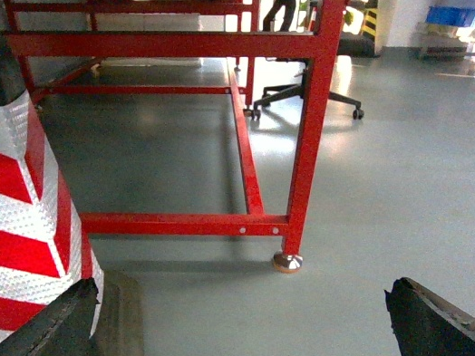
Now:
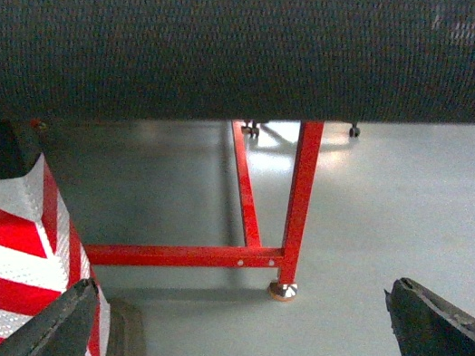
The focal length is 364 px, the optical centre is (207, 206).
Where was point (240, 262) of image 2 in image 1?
[243, 229]
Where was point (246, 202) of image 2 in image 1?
[248, 174]
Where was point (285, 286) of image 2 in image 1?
[290, 257]
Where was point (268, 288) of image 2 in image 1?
[272, 260]
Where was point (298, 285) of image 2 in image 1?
[303, 257]
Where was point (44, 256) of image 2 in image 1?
[29, 201]
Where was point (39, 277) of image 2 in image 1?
[23, 225]
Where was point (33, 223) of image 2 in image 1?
[15, 161]
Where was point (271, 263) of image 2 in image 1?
[275, 230]
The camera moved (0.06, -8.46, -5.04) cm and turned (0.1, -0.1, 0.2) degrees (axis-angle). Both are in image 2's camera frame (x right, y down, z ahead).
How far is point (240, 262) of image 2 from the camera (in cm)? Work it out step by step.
Match in image 1: (243, 229)
Lens distortion: small
With the camera's turn undone = (243, 229) rotated by (-0.1, 0.1, -0.2) degrees = (244, 230)
Disparity in y = 230 - 262 = -32 px
Pixels from centre = 230 - 206 = 24 px
Depth = (focal length * move down - pixels from centre * move ahead) / disparity = (364 * (-8.46) - 24 * (-5.04)) / (-32) = (-3079.44 - (-120.96)) / (-32) = -2958.48 / (-32) = 92.5 cm
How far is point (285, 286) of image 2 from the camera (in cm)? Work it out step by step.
Match in image 1: (290, 257)
Lens distortion: small
With the camera's turn undone = (290, 257) rotated by (-0.1, 0.1, -0.2) degrees = (291, 257)
Disparity in y = 257 - 286 = -29 px
Pixels from centre = 257 - 206 = 51 px
Depth = (focal length * move down - pixels from centre * move ahead) / disparity = (364 * (-8.46) - 51 * (-5.04)) / (-29) = (-3079.44 - (-257.04)) / (-29) = -2822.4 / (-29) = 97.3 cm
